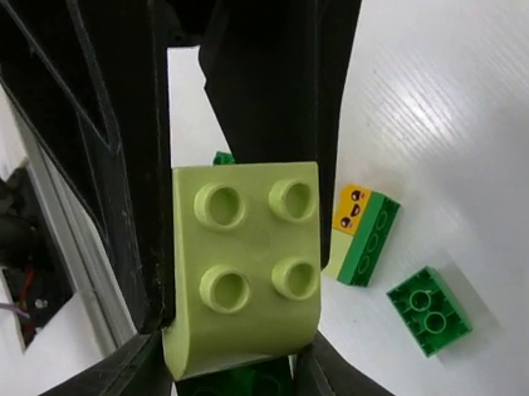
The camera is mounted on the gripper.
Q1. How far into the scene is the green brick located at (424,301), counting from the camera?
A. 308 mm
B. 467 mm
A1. A.

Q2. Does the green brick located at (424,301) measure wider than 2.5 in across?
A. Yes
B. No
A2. B.

